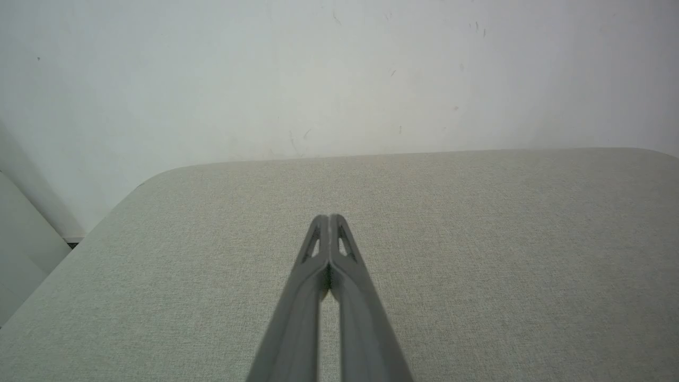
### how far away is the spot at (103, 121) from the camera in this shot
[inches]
24.1 inches

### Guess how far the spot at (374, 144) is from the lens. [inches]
26.0 inches

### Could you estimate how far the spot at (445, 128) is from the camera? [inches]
25.2 inches

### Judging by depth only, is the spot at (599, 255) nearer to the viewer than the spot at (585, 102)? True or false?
true

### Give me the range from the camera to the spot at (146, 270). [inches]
11.4 inches

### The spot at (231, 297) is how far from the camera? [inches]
9.9 inches

